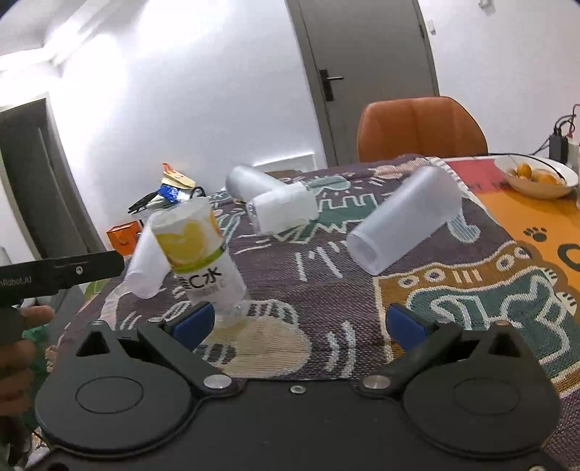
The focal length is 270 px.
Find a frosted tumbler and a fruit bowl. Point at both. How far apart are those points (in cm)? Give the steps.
Frosted tumbler: at (427, 200), depth ≈ 29.1 cm
Fruit bowl: at (504, 162), depth ≈ 43.1 cm
Difference in the image plane ≈ 30.8 cm
Depth difference = 43.1 − 29.1 = 14.0 cm
Total distance = √(difference in the image plane² + depth difference²) = √(30.8² + 14.0²) = 33.8 cm
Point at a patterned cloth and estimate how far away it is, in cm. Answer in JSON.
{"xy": [315, 321], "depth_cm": 25.6}
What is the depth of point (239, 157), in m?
1.920
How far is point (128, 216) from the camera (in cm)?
231.1
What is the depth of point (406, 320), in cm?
10.7
